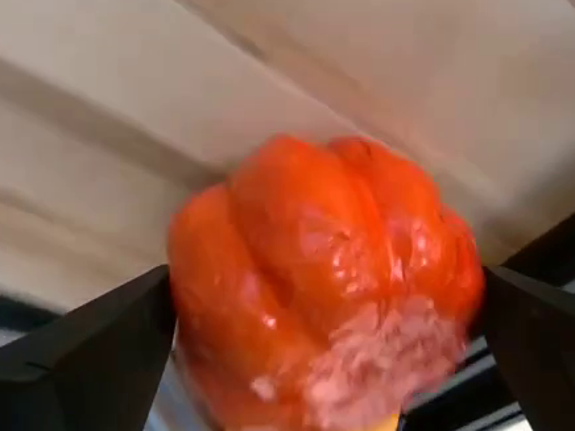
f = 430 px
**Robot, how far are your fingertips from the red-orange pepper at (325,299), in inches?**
It measures 1 in.

